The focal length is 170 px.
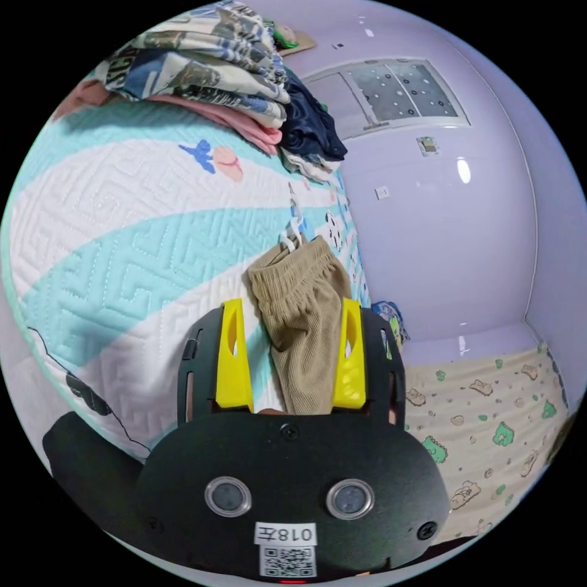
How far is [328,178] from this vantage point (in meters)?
0.602

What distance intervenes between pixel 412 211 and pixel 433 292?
2.860ft

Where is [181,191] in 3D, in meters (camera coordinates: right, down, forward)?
(-0.103, -0.095, 0.123)

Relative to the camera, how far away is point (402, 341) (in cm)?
173.7

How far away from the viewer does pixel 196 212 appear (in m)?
0.140

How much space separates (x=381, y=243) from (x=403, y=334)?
1.049m

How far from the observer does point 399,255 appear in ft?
4.804

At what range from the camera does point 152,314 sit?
10.3cm

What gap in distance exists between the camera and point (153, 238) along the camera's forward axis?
0.341 feet

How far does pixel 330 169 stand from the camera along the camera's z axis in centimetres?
58.4

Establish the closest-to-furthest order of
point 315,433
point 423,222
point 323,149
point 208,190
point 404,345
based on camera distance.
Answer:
point 315,433, point 208,190, point 323,149, point 423,222, point 404,345

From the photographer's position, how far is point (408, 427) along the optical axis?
915 millimetres

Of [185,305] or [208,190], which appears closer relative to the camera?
[185,305]

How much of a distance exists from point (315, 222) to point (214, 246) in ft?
1.330

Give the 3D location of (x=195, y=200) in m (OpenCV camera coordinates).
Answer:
(-0.095, -0.091, 0.138)

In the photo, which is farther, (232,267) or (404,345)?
(404,345)

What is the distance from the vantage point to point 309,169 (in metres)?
0.445

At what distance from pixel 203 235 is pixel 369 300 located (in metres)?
1.734

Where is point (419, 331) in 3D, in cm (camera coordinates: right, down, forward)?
(152.4, 44.9, 172.6)

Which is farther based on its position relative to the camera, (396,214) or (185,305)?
(396,214)

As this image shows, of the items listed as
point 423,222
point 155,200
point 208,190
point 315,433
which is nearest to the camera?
point 315,433

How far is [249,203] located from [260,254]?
0.244ft

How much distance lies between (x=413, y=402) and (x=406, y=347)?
797 millimetres
